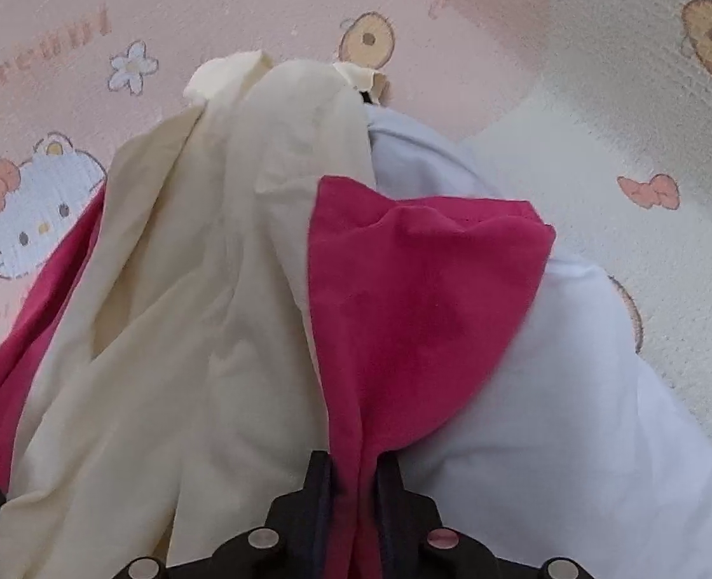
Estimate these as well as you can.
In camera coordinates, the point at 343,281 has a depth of 0.124 meters.
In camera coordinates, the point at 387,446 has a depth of 0.109 meters.
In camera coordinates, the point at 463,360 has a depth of 0.117 meters.
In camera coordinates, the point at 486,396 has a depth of 0.117 meters.
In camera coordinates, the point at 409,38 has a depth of 0.313 meters.
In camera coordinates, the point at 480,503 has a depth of 0.107 meters.
